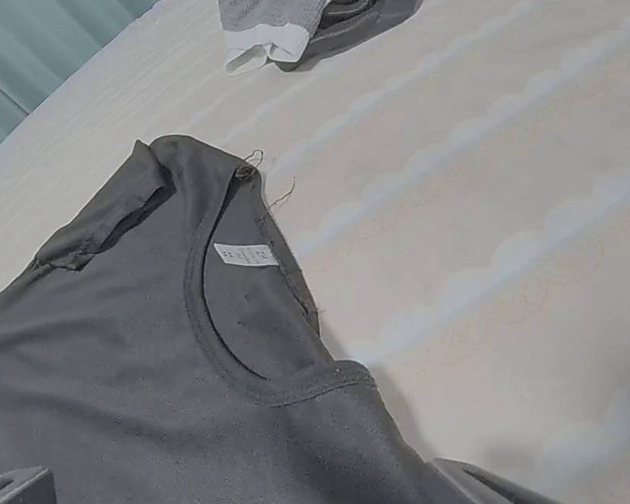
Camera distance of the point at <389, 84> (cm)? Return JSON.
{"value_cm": 27.8}
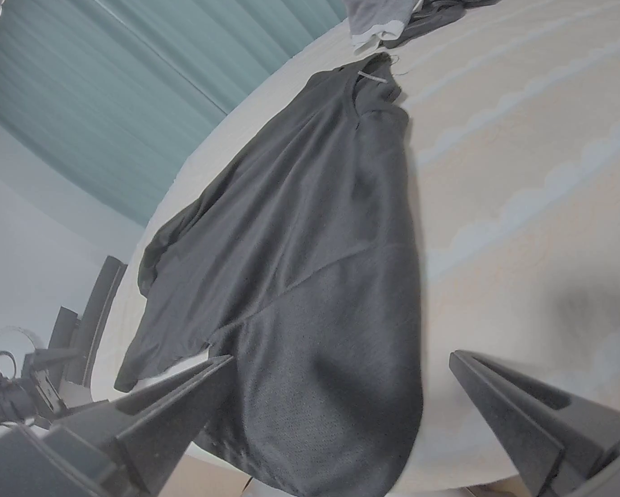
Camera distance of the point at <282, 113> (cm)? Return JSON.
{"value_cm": 31.8}
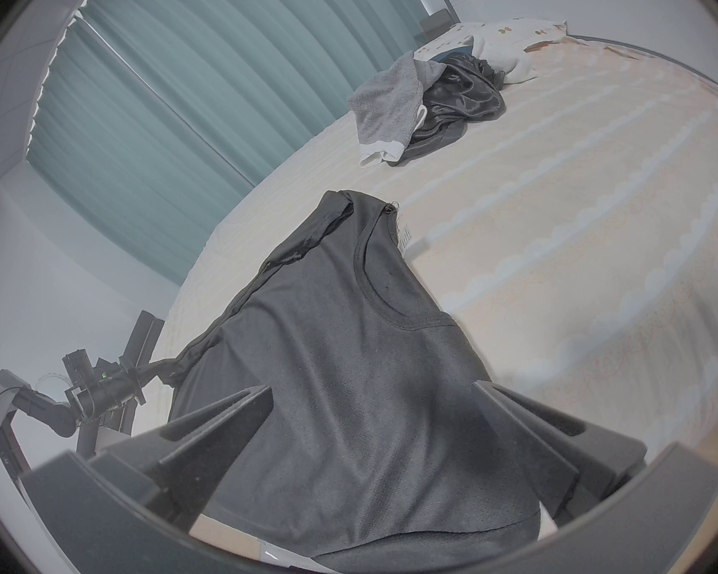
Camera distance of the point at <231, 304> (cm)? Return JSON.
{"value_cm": 39.2}
